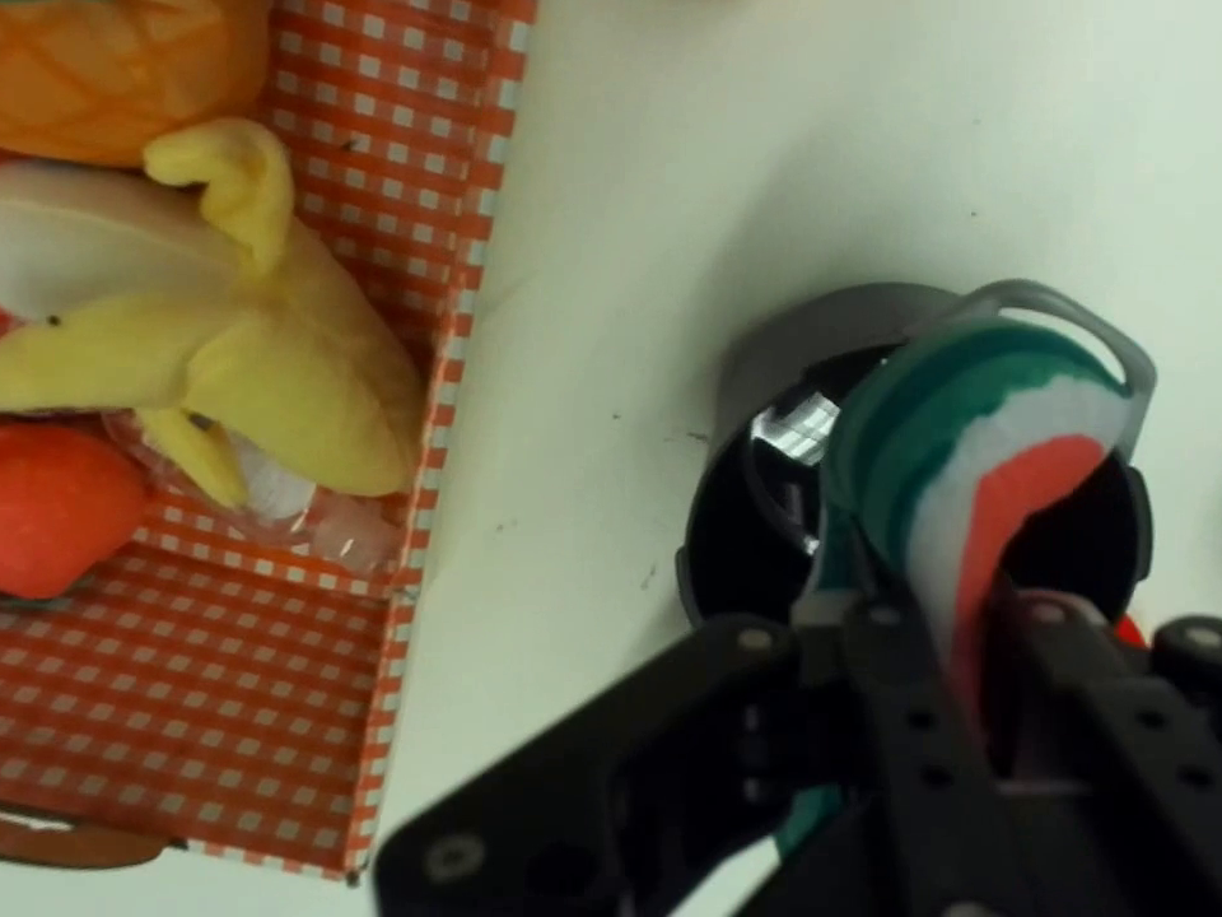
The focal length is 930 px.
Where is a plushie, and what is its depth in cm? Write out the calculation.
Location: (33, 498)
Edge pixels: (2, 591), (59, 426)
Span in pixels = √((59 − 2)² + (591 − 426)²) = 175 px
Physical span ≈ 5.0 cm
Depth = focal length × physical span / span in pixels = 930 × 5.0 / 175 = 26.6 cm
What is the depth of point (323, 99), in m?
0.262
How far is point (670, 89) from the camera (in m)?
0.268
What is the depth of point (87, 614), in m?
0.291
